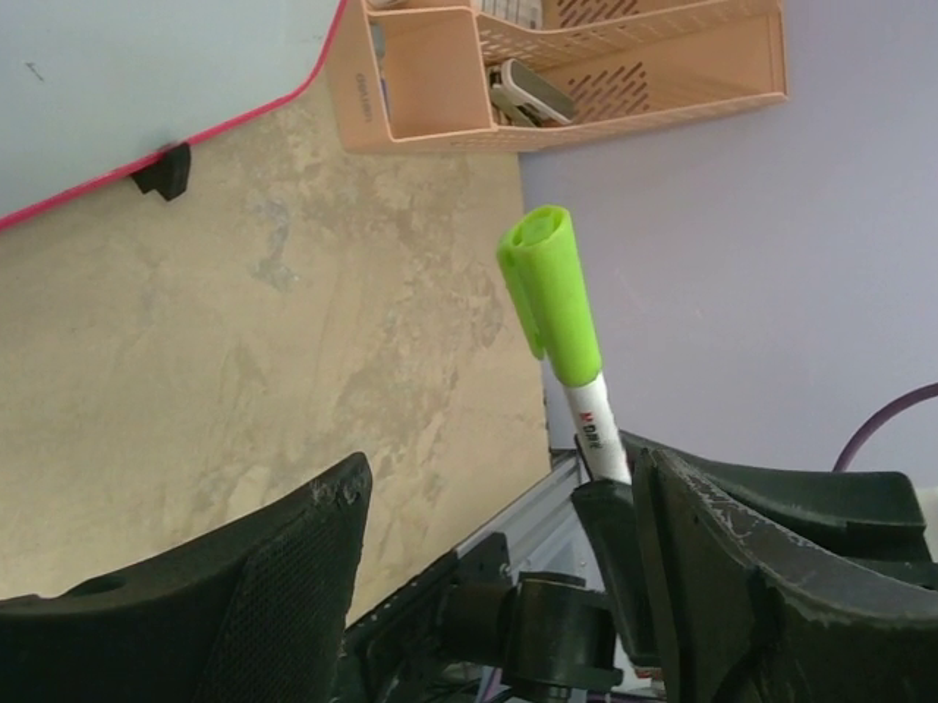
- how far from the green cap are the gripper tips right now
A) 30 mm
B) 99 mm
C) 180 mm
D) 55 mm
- D)
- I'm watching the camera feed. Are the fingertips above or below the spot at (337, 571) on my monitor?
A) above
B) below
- A)
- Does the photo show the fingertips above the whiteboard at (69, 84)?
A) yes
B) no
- B)
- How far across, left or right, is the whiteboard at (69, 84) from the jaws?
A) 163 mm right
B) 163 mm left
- B)
